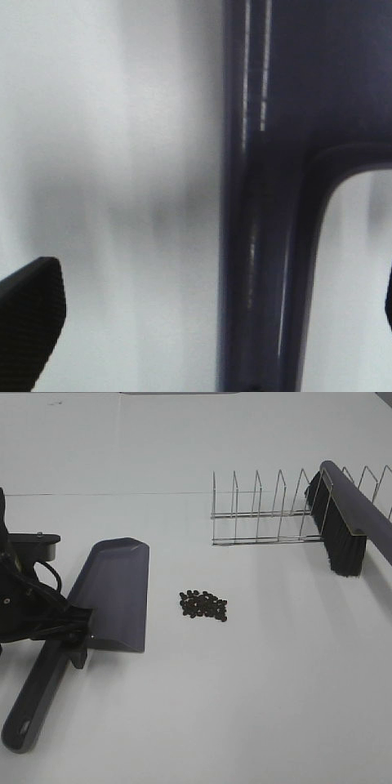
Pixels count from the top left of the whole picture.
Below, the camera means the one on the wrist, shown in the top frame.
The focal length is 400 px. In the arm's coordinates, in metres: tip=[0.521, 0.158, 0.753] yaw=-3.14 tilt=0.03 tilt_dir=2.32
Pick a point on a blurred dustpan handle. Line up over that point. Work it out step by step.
Blurred dustpan handle: pixel (262, 246)
Spot straight below the gripper: (222, 223)
Offset right in the picture ≈ 0.016 m
Offset up in the picture ≈ -0.009 m
Picture right, in the arm's axes = (cos(yaw), sin(yaw)) = (cos(-3.14), sin(-3.14)) = (-1.000, -0.002)
Picture up, in the arm's axes = (-sin(yaw), cos(yaw)) = (0.002, -1.000)
Move = offset right · picture right + offset up · picture up = 0.016 · (-1.000, -0.002) + (-0.009) · (0.002, -1.000) = (-0.016, 0.009) m
Target = tip + move = (0.521, 0.158) + (-0.016, 0.009) = (0.505, 0.167) m
Length of the move = √((-0.016)² + 0.009²) = 0.018 m
Lined up before moving (within 0.02 m)? 0.018 < 0.02, so yes
